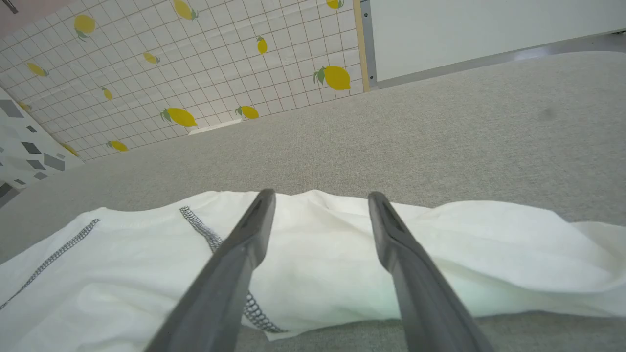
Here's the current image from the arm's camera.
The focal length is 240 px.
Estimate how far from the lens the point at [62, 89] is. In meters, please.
Close to 0.807 m.
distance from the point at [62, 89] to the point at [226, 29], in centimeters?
Estimated: 65.3 cm.
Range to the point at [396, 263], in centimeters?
7.6 cm from the camera.
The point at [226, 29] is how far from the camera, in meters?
It's 0.696 m away.
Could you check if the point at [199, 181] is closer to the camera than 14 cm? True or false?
false
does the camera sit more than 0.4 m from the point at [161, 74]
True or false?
true
